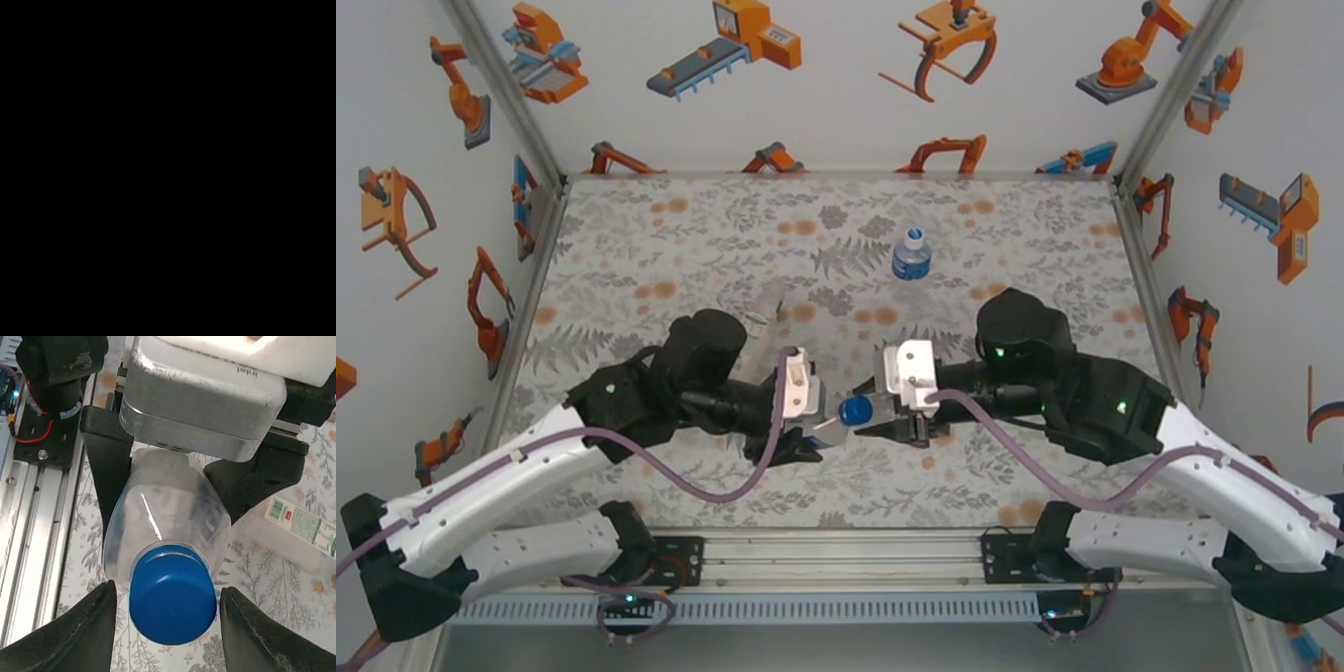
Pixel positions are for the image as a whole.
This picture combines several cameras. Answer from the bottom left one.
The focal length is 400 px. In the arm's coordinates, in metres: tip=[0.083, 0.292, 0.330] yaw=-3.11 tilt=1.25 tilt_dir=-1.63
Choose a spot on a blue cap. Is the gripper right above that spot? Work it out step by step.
Blue cap: pixel (171, 593)
Where the gripper would land: (167, 594)
Gap right in the picture ~ -0.003 m
Gap up in the picture ~ -0.004 m
Picture right, in the arm's axes = (cos(yaw), sin(yaw)) = (cos(-3.11), sin(-3.11)) = (-1.000, -0.032)
Picture up, in the arm's axes = (-sin(yaw), cos(yaw)) = (0.032, -1.000)
Move = gap right * picture right + gap up * picture up = -0.003 * (-1.000, -0.032) + (-0.004) * (0.032, -1.000) = (0.003, 0.004) m
Goal = tip + move = (0.083, 0.292) + (0.003, 0.004) = (0.086, 0.296) m
Distance to move = sqrt(0.003**2 + 0.004**2) = 0.005 m
Lined up (within 0.02 m)? 0.005 < 0.02, so yes
